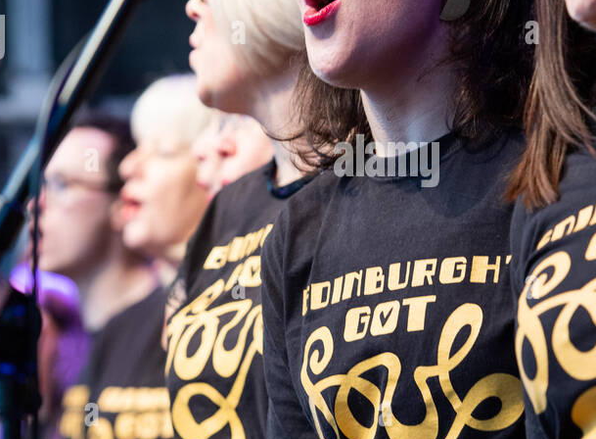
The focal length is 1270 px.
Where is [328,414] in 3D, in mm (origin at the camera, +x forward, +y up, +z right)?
(1474, -225, 35)

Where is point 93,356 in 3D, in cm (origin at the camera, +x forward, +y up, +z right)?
(270, -28, -42)

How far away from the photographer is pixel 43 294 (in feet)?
11.1

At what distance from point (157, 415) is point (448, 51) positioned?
1106 mm

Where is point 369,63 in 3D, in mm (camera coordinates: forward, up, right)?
(1496, 184, 84)

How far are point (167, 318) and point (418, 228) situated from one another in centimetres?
75

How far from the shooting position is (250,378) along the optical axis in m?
1.83

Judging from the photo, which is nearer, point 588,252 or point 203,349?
point 588,252

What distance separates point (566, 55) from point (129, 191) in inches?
68.5

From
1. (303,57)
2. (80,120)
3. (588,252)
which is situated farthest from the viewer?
(80,120)

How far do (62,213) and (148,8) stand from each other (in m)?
1.40

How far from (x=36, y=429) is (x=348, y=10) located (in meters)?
0.61

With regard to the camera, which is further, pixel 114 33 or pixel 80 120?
pixel 80 120

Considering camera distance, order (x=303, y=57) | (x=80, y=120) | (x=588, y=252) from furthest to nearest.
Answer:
1. (x=80, y=120)
2. (x=303, y=57)
3. (x=588, y=252)

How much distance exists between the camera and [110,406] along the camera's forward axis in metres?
2.48

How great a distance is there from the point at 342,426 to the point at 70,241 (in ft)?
6.51

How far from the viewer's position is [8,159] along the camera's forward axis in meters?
4.70

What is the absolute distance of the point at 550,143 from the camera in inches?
53.1

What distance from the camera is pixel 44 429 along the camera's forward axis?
3.51 m

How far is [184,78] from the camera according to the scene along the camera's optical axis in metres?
3.05

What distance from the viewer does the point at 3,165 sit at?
4.71 metres

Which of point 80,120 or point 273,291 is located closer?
point 273,291

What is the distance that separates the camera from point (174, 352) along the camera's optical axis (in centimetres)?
194
